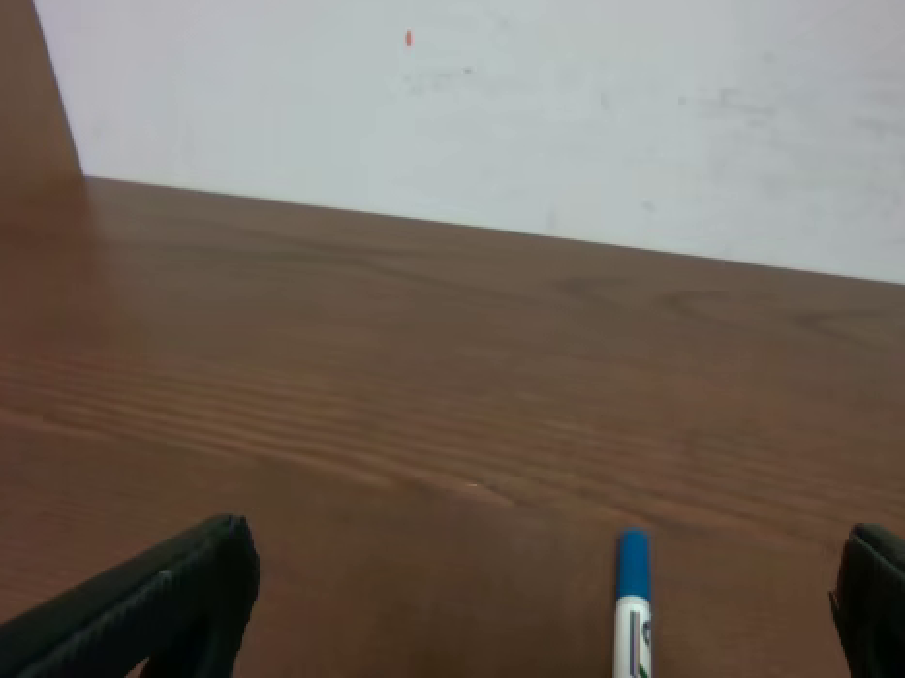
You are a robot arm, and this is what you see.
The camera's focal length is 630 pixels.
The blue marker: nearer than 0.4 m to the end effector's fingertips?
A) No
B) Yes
B) Yes
